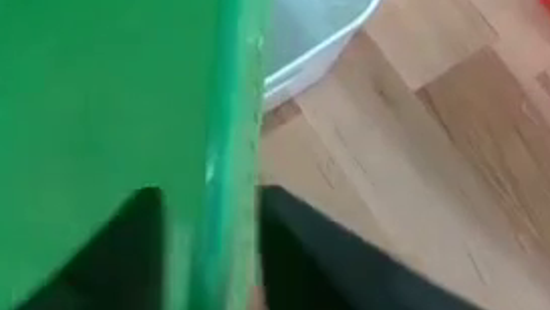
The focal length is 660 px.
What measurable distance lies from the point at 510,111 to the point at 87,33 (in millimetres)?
190

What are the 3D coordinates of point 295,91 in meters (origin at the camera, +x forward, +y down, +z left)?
(0.283, -0.027, -0.007)

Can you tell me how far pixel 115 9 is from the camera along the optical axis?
0.583ft

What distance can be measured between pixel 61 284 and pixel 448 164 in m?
0.242

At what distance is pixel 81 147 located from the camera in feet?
0.552

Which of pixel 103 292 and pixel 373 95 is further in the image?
pixel 373 95

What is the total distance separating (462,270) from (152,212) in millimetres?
217

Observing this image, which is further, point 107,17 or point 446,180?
point 446,180

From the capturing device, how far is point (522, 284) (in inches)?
11.26

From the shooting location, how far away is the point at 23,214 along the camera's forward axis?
16.5 cm

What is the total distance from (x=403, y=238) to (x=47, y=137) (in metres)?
0.168

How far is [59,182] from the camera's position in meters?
0.166

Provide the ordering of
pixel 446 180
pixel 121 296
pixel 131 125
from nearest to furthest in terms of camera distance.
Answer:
pixel 121 296, pixel 131 125, pixel 446 180

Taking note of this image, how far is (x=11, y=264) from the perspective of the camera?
16.1 cm

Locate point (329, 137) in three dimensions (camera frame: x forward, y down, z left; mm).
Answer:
(295, -8, -22)

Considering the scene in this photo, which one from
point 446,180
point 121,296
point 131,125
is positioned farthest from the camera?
point 446,180

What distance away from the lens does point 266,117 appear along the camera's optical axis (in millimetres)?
296

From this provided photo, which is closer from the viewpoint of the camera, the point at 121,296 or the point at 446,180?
the point at 121,296

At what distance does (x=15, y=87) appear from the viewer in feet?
0.583

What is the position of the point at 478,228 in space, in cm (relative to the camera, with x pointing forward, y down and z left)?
(28.9, 2.9, -8.0)

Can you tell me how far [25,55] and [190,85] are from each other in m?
0.054

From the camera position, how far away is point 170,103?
16.5cm

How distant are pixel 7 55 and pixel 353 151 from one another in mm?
160
